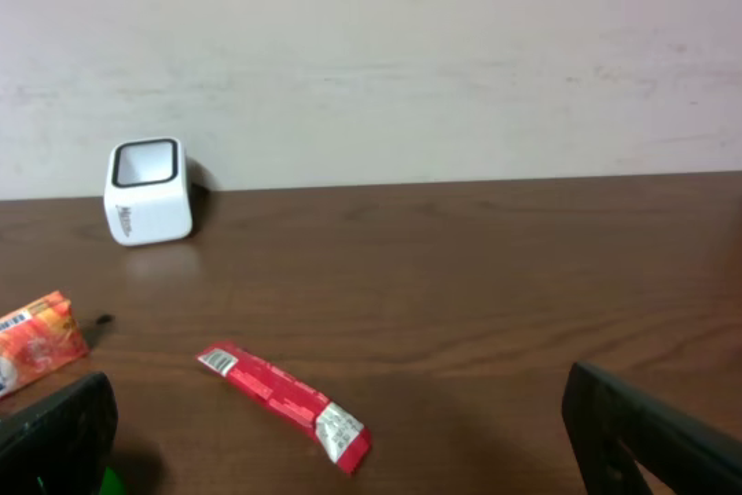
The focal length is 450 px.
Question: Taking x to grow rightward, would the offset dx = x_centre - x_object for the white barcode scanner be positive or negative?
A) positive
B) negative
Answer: A)

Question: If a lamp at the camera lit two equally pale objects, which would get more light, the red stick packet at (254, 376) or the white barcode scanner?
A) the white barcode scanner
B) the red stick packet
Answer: B)

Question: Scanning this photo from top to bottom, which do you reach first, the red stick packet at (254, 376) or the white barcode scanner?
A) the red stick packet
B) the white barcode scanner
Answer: B)

